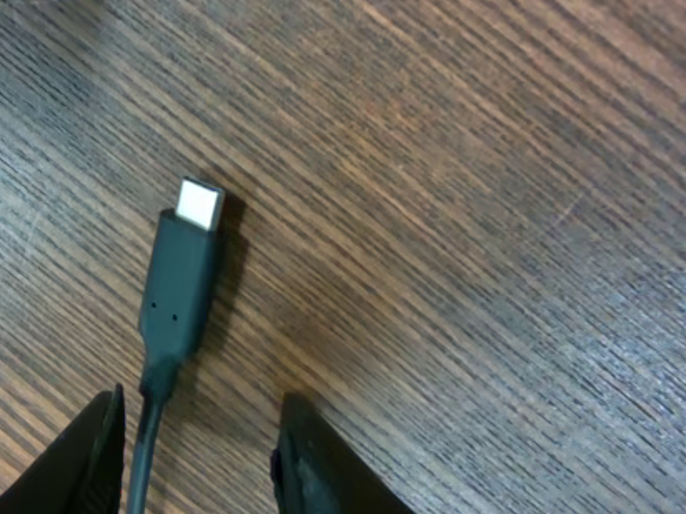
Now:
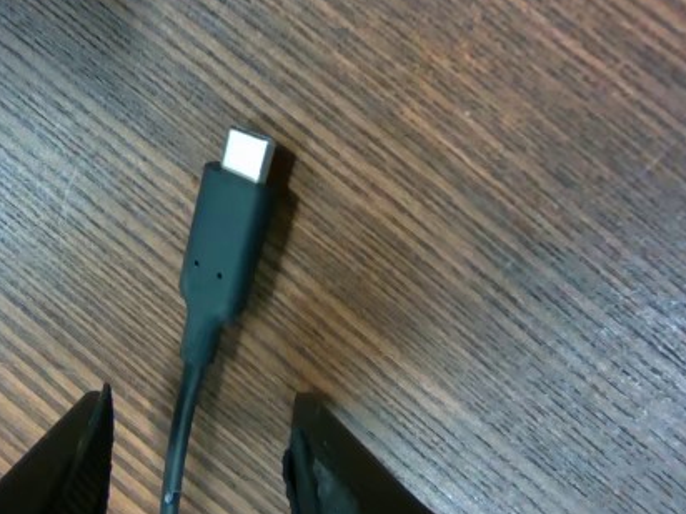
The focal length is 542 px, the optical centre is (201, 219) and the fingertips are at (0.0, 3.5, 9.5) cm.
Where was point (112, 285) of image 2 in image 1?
[75, 323]
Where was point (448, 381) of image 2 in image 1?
[393, 414]
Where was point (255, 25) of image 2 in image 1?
[205, 83]
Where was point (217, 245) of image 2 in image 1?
[172, 288]
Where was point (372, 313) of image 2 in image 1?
[320, 350]
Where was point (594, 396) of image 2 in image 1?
[524, 426]
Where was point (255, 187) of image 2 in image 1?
[207, 234]
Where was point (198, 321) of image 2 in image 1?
[156, 360]
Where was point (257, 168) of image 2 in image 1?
[208, 217]
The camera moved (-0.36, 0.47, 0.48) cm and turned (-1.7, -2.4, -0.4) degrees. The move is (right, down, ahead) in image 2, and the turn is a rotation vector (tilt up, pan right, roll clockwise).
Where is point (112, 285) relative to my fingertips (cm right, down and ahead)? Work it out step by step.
Match in image 1: (75, 323)
Lens distortion: small
With the camera's turn undone = (75, 323) rotated by (1.7, 2.4, 0.4) degrees = (99, 305)
Shift in y = 305 − 285 = 20 px
Pixels from centre = 305 − 219 = 86 px
Depth = (focal length × move down − pixels from centre × move ahead) ÷ shift = (542 × 0.47 − 86 × 0.48) ÷ 20 = (254.74 − 41.28) ÷ 20 = 213.46 ÷ 20 = 10.7 cm
Right of the camera = (x − centre x) × depth ÷ focal length = (112 − 201) × 10.7 ÷ 542 = -1.8 cm
Down from the camera = (y − centre y) × depth ÷ focal length = (285 − 219) × 10.7 ÷ 542 = 1.3 cm
From the fingertips = (right, down, depth) − fingertips = (-1.8, 1.3, 10.7) − (0.0, 3.5, 9.5) = (-1.8, -2.2, 1.2) cm
Between the fingers? no
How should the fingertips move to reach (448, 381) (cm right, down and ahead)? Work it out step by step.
Match in image 1: (393, 414)
Lens distortion: small
With the camera's turn undone = (393, 414) rotated by (1.7, 2.4, 0.4) degrees = (415, 400)
Shift in x = 415 − 448 = -33 px
Pixels from centre = 415 − 201 = 214 px
Depth = (focal length × move right − pixels from centre × move ahead) ÷ shift = (542 × (-0.36) − 214 × 0.48) ÷ (-33) = (-195.12 − 102.72) ÷ (-33) = -297.84 ÷ (-33) = 9.0 cm
Right of the camera = (x − centre x) × depth ÷ focal length = (448 − 201) × 9.0 ÷ 542 = 4.1 cm
Down from the camera = (y − centre y) × depth ÷ focal length = (381 − 219) × 9.0 ÷ 542 = 2.7 cm
From the fingertips = (right, down, depth) − fingertips = (4.1, 2.7, 9.0) − (0.0, 3.5, 9.5) = (4.1, -0.8, -0.5) cm
Between the fingers? maybe
